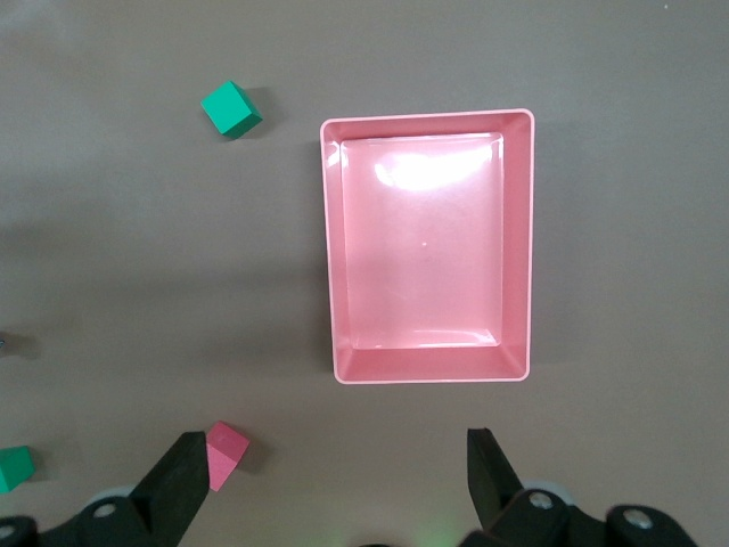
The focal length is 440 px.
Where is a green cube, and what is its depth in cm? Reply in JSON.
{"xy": [229, 107], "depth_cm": 55.4}
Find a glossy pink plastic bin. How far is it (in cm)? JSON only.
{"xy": [428, 193], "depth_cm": 60.2}
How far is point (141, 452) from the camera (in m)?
0.71
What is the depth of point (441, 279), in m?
0.62
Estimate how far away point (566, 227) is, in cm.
59.9
